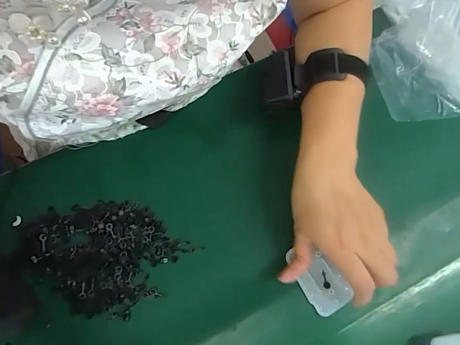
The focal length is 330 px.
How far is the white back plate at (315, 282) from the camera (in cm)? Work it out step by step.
Edge pixels: (292, 247), (338, 310)
True span ≈ 7.6 cm
Apparent span = √((338 - 292)² + (310 - 247)²) = 78 px
Distance from the camera = focal length × true span / apparent span = 330 × 7.6 / 78 = 32.2 cm
